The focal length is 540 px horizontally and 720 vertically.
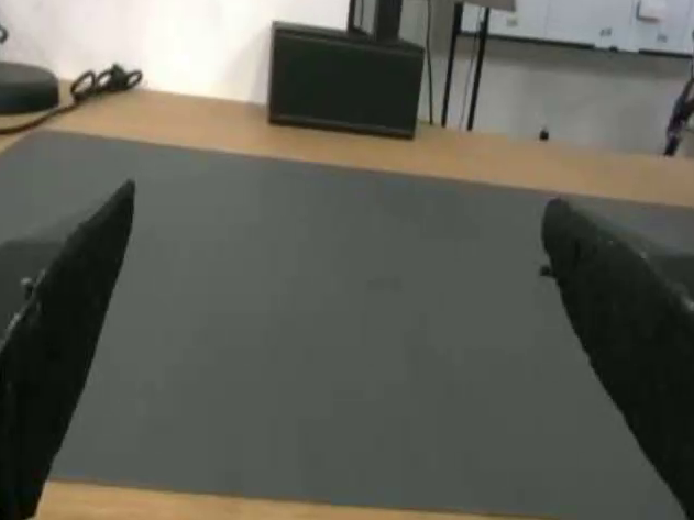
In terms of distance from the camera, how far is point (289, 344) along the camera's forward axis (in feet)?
0.966

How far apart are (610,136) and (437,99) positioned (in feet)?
3.440

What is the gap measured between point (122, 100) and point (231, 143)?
0.216 metres

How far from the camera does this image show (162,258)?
0.348 metres

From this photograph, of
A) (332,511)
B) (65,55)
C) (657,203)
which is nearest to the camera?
(332,511)

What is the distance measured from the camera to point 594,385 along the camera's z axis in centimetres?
31.3

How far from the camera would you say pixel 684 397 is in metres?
0.094

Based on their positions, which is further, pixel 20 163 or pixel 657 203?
pixel 657 203

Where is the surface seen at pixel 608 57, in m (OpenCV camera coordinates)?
(1.450, -0.850, 3.064)

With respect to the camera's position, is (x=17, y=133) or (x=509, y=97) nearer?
(x=17, y=133)

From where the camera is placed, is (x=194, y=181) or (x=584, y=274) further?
(x=194, y=181)

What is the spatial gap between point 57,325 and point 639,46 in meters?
3.327

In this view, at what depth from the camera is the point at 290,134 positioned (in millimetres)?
675

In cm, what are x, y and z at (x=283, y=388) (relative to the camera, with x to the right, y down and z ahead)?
(-3.2, 4.7, 26.5)

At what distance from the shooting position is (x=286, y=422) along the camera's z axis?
0.248 metres

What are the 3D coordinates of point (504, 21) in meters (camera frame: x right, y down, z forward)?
(0.802, -0.922, 2.773)

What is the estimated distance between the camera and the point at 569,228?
0.122 metres

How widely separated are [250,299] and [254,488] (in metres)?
0.123

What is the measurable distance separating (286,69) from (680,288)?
0.633 metres

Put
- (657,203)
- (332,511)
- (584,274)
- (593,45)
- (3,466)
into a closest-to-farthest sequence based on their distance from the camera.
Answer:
(3,466), (584,274), (332,511), (657,203), (593,45)

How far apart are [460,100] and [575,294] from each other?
9.932ft

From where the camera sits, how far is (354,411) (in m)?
0.261

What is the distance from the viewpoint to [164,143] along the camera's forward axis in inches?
22.28
